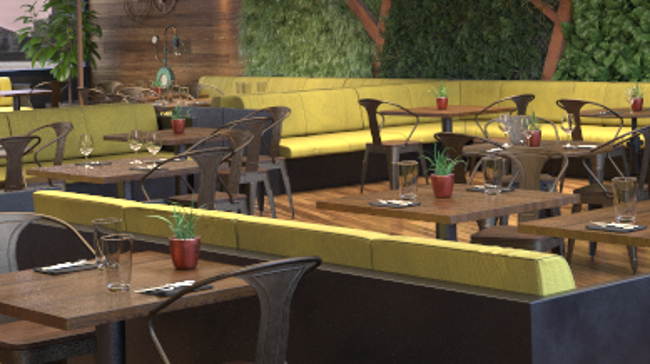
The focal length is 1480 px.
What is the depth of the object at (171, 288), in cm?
485.7
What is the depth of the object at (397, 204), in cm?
690.6
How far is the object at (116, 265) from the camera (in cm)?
487.6
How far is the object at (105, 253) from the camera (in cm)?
528.6
